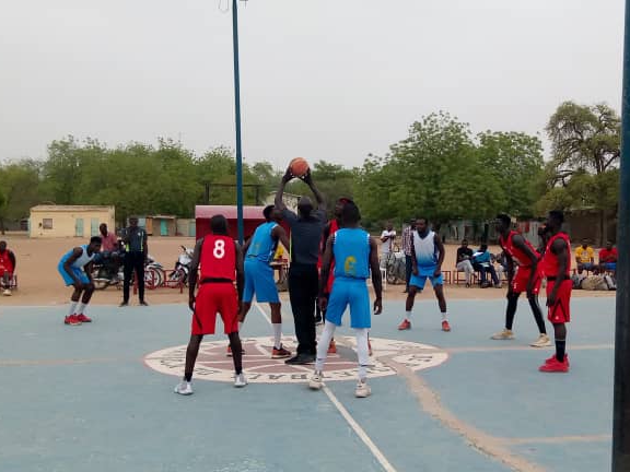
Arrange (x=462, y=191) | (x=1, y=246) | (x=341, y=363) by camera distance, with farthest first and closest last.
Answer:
(x=462, y=191) > (x=1, y=246) > (x=341, y=363)

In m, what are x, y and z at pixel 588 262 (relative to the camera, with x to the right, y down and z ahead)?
(7.81, 0.77, 20.66)

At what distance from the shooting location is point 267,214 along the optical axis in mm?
9597

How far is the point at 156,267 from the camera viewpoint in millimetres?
20079

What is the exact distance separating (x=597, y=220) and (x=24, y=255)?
34.2 meters

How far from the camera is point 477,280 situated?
69.6 ft

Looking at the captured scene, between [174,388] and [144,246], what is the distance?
333 inches

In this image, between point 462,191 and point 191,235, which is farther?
point 191,235

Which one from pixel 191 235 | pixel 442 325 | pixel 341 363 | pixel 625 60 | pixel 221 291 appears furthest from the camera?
pixel 191 235

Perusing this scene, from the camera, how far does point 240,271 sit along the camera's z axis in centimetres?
869

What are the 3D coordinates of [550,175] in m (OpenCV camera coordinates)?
(14.87, -3.84, 45.91)

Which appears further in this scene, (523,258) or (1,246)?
(1,246)

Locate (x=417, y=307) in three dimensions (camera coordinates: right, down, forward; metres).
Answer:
(2.19, 1.53, 15.82)

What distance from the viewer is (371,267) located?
7959mm

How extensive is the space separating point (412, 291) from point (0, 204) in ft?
169

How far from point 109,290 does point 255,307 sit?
6.06 m

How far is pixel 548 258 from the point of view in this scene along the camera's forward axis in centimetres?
917

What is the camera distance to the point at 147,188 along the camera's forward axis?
79.5m

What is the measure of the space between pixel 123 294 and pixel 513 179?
1700 inches

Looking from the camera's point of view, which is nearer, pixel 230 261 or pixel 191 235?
pixel 230 261

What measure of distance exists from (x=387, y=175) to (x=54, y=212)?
32.8m

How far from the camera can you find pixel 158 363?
936cm

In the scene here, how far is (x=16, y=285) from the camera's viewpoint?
66.5 ft
